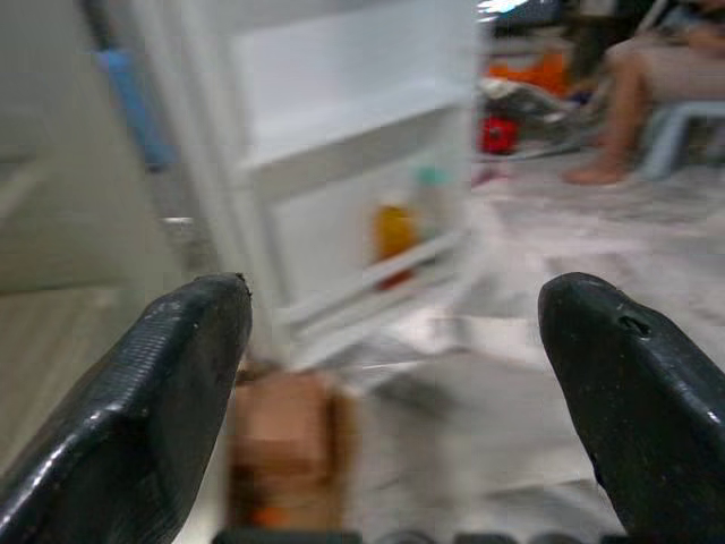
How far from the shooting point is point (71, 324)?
0.52m

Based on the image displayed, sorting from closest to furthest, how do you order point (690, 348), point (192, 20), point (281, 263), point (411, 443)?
point (690, 348), point (192, 20), point (281, 263), point (411, 443)

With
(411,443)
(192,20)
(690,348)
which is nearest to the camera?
(690,348)

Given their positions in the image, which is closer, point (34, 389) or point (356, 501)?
point (34, 389)

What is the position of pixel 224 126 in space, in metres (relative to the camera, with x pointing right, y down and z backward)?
(-0.146, -0.150, -0.479)

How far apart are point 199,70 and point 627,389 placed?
1.546 ft

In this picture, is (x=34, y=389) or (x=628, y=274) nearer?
(x=34, y=389)

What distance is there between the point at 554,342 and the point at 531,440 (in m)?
0.89

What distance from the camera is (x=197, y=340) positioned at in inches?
2.83

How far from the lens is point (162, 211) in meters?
0.55

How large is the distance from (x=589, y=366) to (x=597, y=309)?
0.036ft

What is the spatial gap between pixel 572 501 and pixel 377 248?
573mm

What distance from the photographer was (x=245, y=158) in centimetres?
51.0

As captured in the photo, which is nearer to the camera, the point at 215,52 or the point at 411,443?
the point at 215,52

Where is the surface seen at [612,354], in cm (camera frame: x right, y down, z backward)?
(4.0, 1.3, -7.4)

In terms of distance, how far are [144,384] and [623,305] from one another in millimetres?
75

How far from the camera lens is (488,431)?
90.1cm

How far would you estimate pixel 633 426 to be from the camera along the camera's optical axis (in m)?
0.07

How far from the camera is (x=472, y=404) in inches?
37.09

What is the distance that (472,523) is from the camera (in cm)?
80.4

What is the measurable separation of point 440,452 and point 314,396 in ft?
0.91

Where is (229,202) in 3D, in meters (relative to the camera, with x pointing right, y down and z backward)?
(-0.153, -0.077, -0.519)

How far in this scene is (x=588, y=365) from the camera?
8.3cm
